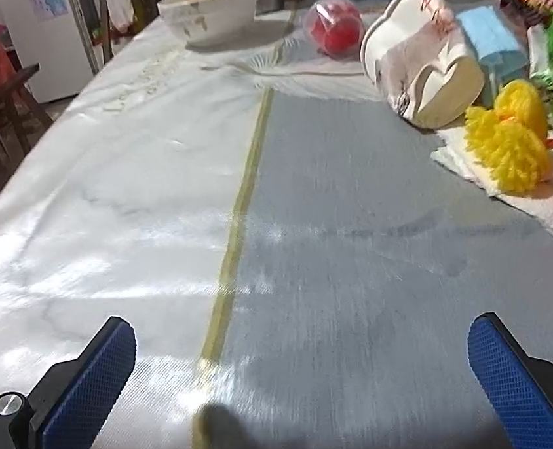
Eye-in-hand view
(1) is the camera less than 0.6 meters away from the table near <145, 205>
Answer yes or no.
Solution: yes
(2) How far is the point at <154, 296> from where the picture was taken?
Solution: about 0.174 meters
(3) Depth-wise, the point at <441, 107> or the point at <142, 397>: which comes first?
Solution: the point at <142, 397>
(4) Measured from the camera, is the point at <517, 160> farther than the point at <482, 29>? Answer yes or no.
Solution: no
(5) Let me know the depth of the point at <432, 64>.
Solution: about 0.217 meters
